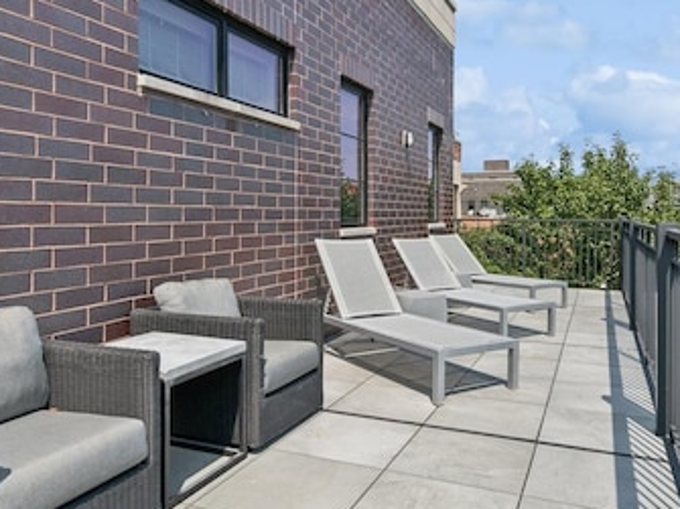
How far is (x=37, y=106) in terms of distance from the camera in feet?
10.1

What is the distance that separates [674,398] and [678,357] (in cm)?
29

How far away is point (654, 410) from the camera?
3924 mm

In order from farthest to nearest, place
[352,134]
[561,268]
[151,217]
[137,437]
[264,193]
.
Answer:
[561,268], [352,134], [264,193], [151,217], [137,437]

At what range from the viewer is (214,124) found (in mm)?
4472

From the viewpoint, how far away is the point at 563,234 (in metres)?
10.7

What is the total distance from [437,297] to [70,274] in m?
3.31

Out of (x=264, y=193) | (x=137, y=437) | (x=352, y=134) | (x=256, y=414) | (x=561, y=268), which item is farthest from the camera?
(x=561, y=268)

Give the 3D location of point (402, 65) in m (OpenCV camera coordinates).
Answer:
(0.84, -2.49, 8.35)

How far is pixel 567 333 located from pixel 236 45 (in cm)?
418

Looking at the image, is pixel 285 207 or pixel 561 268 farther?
pixel 561 268

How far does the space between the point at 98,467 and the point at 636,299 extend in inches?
215

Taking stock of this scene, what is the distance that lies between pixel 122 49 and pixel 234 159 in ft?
4.24

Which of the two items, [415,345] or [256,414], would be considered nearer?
[256,414]

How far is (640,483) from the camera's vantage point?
288 centimetres

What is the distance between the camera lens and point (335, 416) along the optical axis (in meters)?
3.89

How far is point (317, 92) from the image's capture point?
6028 millimetres

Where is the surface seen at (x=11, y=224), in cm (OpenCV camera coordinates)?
(-148, -14, 296)

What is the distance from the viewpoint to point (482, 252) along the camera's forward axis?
11.8m

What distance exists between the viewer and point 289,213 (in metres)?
5.60

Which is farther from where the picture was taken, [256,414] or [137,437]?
[256,414]

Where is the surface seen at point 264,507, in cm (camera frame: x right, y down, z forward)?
(-31, 105, 271)

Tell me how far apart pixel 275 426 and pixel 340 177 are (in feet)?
11.9
